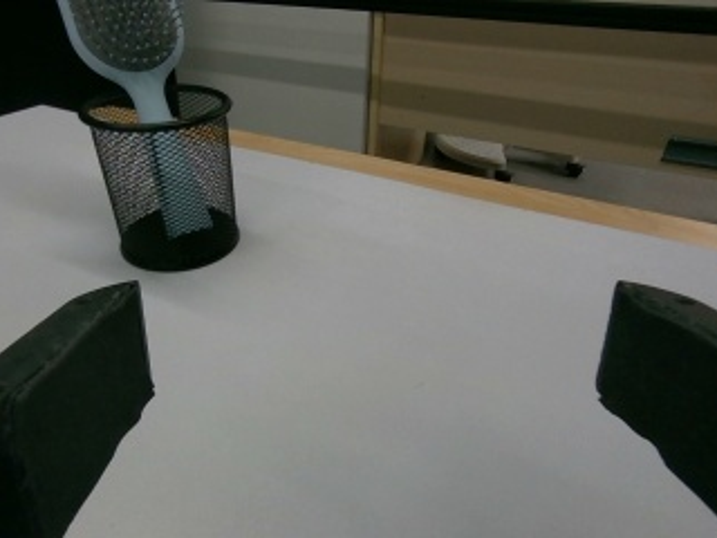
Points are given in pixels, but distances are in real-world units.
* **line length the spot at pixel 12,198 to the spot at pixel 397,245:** 324 mm
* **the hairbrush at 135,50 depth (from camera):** 293 mm
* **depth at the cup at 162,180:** 280 mm
